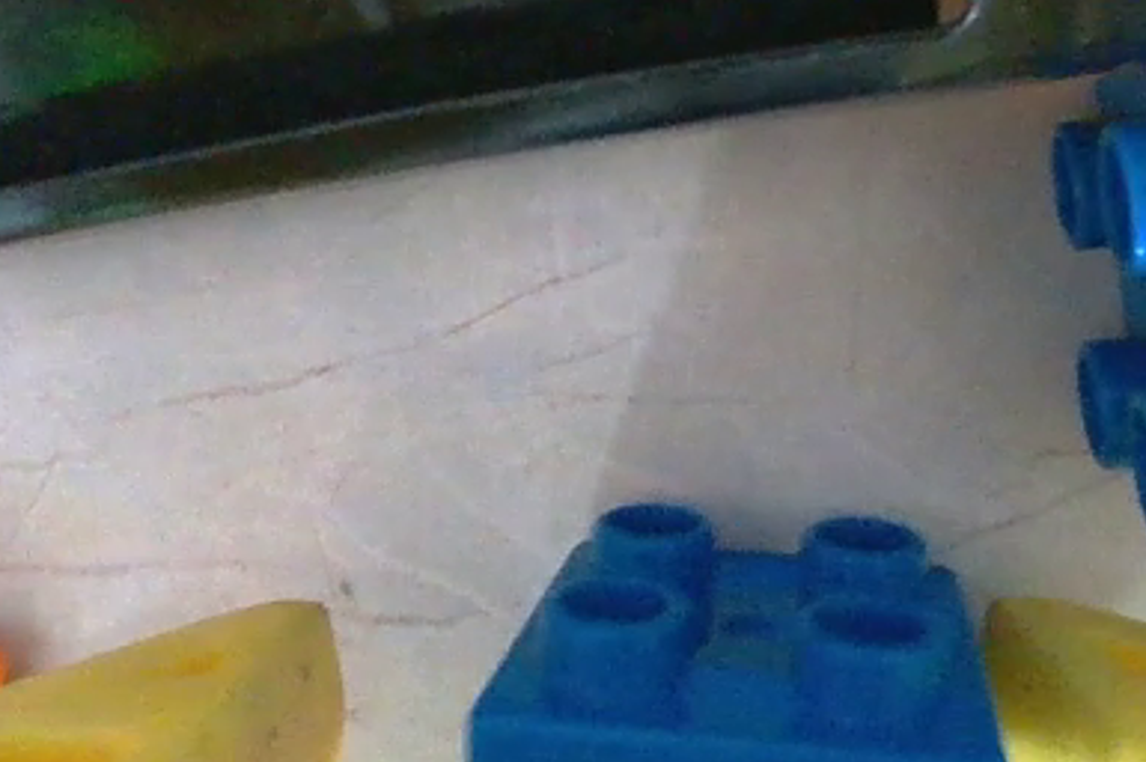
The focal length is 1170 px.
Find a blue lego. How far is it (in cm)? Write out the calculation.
Location: (727, 739)
Edge pixels: (471, 717), (992, 717)
Apparent size = 992 - 471 = 521 px
Actual size ≈ 3.2 cm
Distance = focal length * actual size / apparent size = 1170 * 3.2 / 521 = 7.2 cm
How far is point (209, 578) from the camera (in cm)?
10.5
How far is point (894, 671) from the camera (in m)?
0.070
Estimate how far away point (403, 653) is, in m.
0.103
